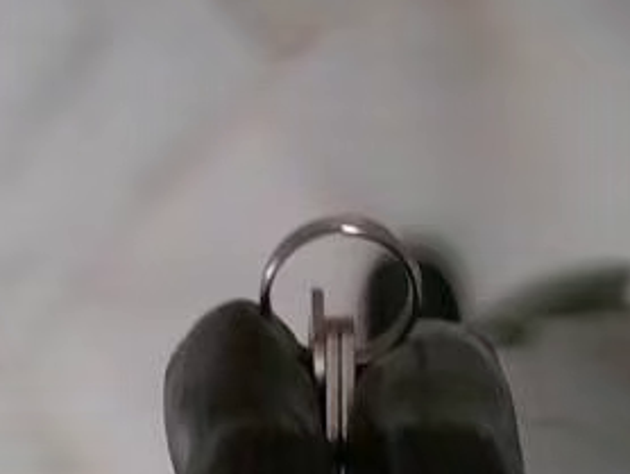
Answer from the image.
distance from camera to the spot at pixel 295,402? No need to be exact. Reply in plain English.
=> It's 9 cm away.
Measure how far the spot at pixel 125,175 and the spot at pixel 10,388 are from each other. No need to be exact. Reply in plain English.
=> Roughly 18 cm in a straight line.
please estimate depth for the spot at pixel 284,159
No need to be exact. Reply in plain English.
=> The spot at pixel 284,159 sits about 63 cm away.
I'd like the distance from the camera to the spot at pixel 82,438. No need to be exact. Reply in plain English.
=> 65 cm, roughly.
